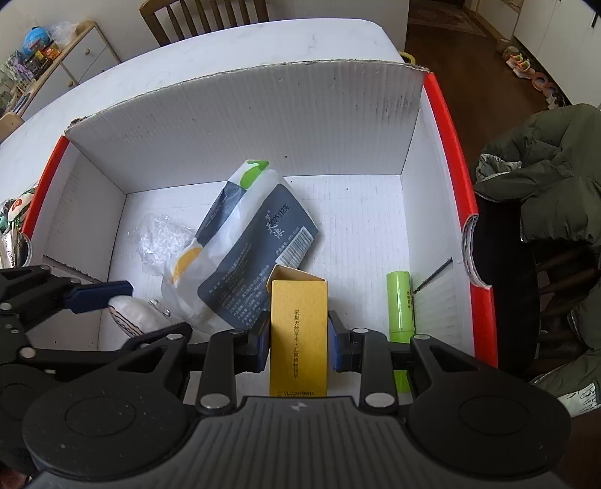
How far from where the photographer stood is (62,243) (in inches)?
6.70

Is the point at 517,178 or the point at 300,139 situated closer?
the point at 300,139

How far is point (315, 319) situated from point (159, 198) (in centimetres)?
20.1

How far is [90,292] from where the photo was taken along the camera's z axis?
143 mm

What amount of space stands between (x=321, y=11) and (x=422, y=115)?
108.4cm

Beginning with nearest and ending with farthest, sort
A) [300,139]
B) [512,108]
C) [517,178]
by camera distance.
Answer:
1. [300,139]
2. [517,178]
3. [512,108]

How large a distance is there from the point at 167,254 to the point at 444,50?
2074 mm

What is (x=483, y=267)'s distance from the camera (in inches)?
18.12

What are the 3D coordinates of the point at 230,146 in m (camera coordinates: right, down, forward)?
(-0.050, -0.078, 0.197)

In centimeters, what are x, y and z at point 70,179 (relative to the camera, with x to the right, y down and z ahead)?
(-19.2, -6.0, 17.5)

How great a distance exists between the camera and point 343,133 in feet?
0.592

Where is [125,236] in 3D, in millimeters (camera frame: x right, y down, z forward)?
(-168, -14, 238)

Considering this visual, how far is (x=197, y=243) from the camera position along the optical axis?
15.1cm

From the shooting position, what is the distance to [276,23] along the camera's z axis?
0.341 metres

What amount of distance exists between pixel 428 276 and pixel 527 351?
19.72 inches

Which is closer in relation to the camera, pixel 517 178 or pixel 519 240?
pixel 517 178

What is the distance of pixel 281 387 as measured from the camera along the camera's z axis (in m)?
0.120

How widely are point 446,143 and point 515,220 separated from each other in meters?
0.539

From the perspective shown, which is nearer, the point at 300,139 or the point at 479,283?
the point at 479,283

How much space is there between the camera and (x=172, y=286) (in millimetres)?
142

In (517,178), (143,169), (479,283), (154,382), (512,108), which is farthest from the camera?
(512,108)

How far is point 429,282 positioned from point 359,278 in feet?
0.186

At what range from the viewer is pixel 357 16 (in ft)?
2.685
